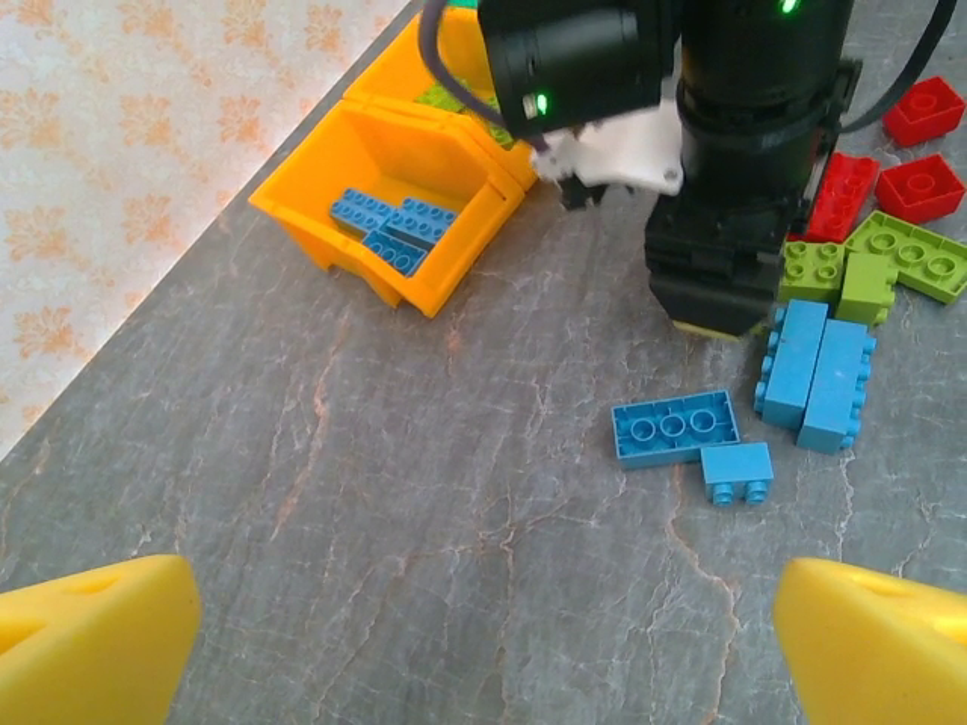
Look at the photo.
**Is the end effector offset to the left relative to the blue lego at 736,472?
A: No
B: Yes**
B

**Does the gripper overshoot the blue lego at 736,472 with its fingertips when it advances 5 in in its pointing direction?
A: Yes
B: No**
B

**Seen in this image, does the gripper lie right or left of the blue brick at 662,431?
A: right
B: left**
B

